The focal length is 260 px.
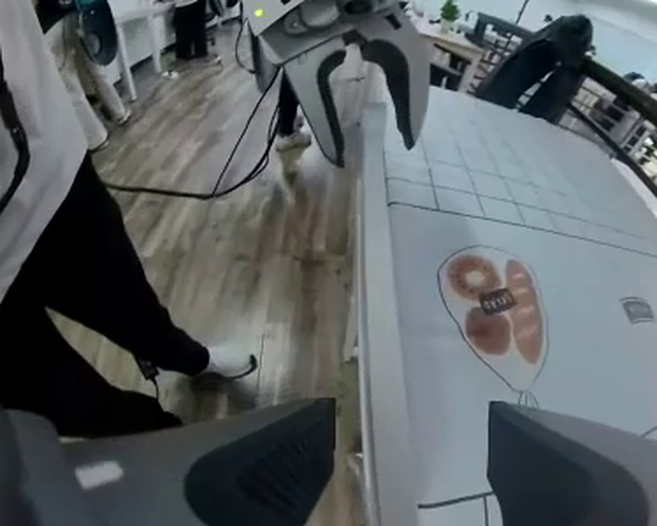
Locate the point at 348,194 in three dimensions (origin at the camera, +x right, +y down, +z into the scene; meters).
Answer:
(0.103, -0.381, 1.476)

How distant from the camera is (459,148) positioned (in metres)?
0.421

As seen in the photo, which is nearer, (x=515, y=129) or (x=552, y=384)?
(x=552, y=384)

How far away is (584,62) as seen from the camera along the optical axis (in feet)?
1.953

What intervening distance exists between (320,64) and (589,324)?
0.397 metres

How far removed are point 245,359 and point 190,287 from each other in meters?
0.417

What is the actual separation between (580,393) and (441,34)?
2394 millimetres

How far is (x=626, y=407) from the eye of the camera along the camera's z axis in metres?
0.149

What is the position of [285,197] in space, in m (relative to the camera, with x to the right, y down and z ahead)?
(-0.233, -0.341, 1.442)

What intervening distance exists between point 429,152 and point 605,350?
394mm

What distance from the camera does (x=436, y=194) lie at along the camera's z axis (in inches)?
13.26

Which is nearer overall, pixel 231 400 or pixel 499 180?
pixel 499 180

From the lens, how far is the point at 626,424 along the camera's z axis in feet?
0.452

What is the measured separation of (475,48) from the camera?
1.397 m

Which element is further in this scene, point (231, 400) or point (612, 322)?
point (231, 400)

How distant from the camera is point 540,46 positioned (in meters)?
0.643

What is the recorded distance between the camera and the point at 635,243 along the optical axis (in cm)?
30.4

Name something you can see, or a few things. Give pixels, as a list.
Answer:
- rail [376, 328]
